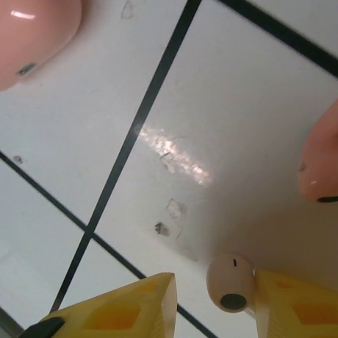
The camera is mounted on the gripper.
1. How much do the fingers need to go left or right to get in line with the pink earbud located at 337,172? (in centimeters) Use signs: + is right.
+2.7
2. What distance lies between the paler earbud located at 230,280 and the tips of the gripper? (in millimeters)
10
